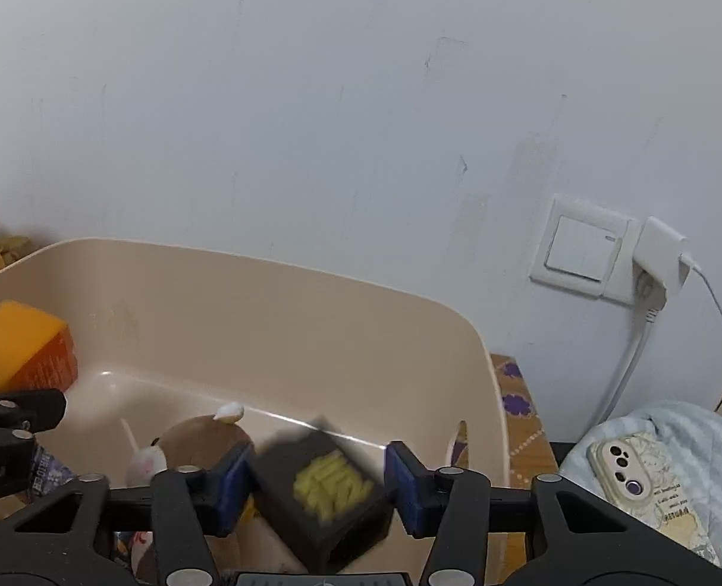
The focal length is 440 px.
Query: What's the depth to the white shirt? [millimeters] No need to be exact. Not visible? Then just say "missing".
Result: missing
Query: beige plastic tub visible?
Result: Yes
Query: Estimate the camera's range to the spot at pixel (182, 5). [millimeters] No need to be exact.
Result: 296 mm
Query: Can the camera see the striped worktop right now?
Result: No
Query: Is a phone in the frame?
Result: Yes
